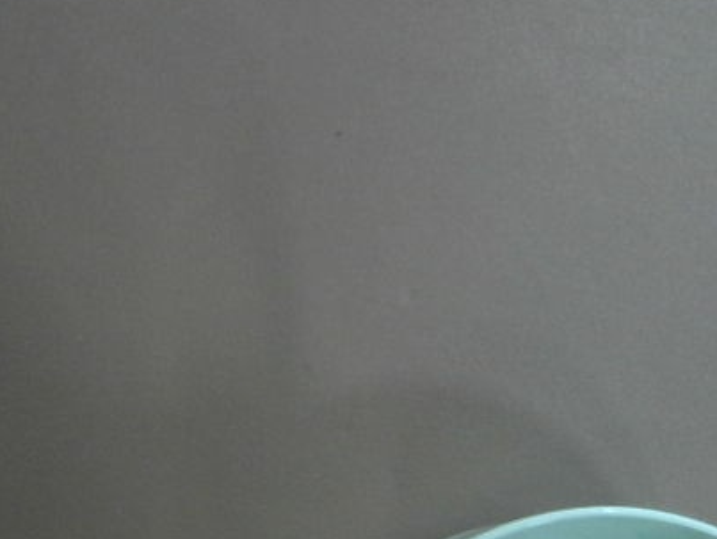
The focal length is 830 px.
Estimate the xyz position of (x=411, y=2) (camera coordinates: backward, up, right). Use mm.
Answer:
(-200, 63, 13)

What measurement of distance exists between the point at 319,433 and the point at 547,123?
9.2cm

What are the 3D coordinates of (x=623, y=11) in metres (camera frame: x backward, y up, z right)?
(-0.209, 0.064, 0.066)

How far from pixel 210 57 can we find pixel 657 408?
0.133 m

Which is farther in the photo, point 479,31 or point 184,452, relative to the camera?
point 479,31

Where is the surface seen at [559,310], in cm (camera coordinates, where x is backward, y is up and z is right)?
(-19.7, -1.0, 4.8)

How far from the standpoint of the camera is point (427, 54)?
0.654 ft

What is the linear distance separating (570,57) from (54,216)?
127 millimetres

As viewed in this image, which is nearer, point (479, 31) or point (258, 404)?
point (258, 404)

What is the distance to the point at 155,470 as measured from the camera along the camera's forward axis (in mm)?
176

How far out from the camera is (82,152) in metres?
0.183

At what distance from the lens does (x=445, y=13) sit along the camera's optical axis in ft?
0.662

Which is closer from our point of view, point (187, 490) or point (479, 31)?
point (187, 490)

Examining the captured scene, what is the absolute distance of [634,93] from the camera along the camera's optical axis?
20.7 centimetres

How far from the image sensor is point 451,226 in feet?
0.639

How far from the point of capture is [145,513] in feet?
0.574

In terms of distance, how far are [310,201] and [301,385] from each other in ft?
0.137

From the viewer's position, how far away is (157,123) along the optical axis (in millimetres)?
187

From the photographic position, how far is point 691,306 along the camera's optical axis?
0.664 feet

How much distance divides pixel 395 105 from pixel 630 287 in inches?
2.80

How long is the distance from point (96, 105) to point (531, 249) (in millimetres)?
104
